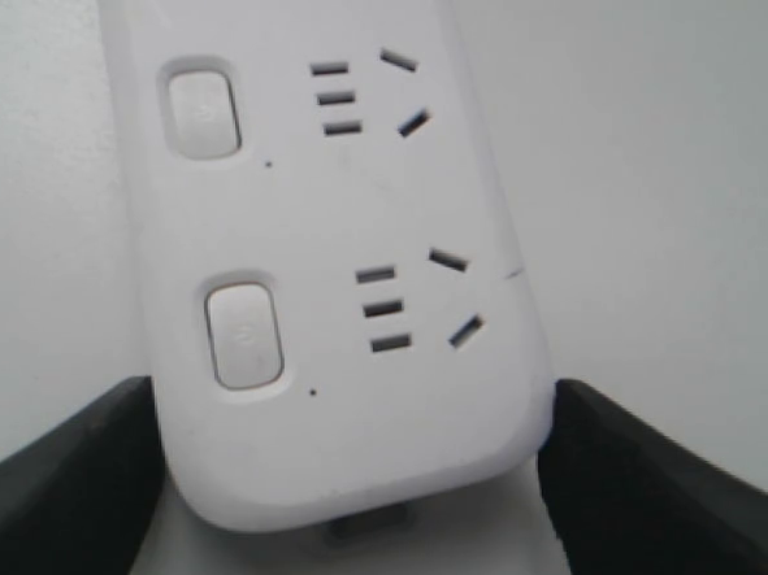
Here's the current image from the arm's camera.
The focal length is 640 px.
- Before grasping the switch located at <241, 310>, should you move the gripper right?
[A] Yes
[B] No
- B
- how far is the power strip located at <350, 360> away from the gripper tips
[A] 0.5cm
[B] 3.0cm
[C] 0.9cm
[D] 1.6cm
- B
